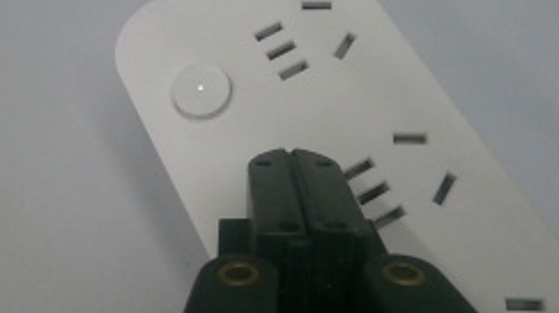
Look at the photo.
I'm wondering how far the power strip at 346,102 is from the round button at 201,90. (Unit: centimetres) 3.4 centimetres
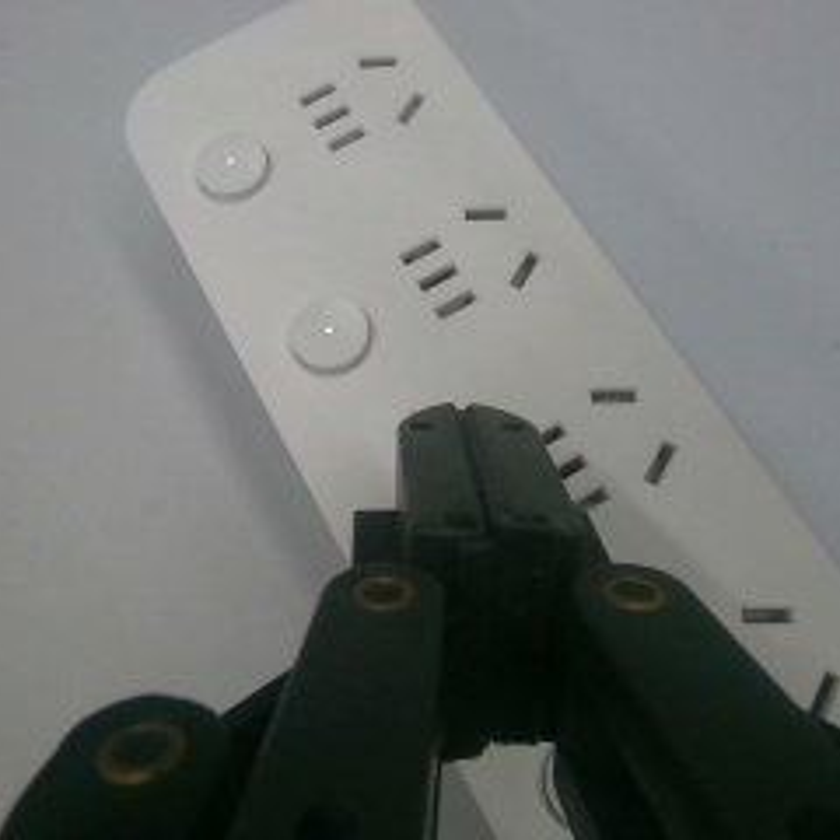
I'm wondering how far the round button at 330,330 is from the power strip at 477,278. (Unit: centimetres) 2.8 centimetres
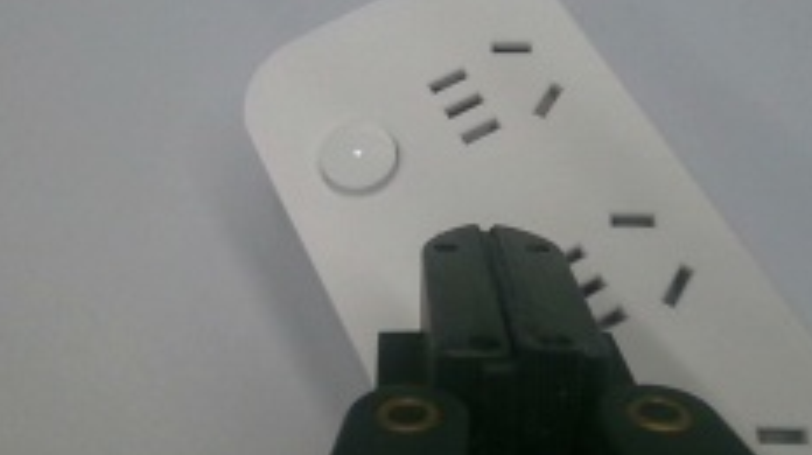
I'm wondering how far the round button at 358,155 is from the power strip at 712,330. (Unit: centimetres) 6.7 centimetres
